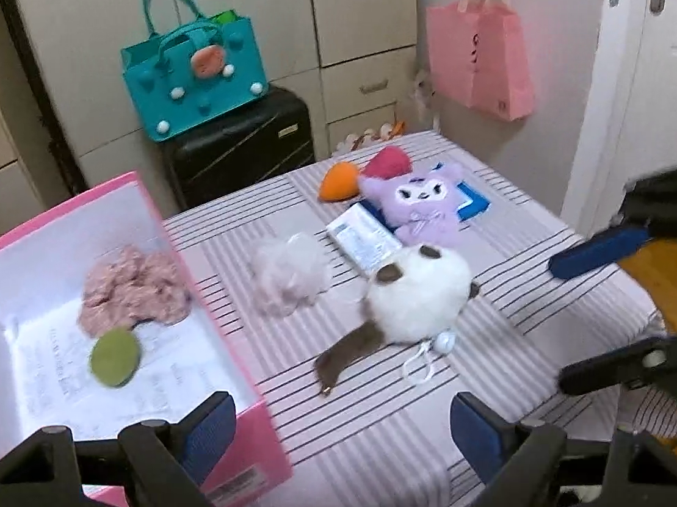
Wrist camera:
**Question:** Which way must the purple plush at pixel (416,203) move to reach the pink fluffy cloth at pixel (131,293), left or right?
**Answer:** left

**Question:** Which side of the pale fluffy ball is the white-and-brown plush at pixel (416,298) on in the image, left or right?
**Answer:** right

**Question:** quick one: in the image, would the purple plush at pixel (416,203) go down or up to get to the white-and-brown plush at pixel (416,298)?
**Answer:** down

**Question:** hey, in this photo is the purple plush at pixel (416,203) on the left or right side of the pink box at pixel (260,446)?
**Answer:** right

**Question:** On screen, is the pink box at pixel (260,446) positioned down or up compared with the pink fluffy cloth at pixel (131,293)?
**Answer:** down

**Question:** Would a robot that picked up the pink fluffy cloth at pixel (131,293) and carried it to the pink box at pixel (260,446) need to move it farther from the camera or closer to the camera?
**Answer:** closer

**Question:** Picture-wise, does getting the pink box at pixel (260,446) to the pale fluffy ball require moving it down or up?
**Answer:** up

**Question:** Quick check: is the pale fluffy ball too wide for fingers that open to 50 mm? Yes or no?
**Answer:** yes

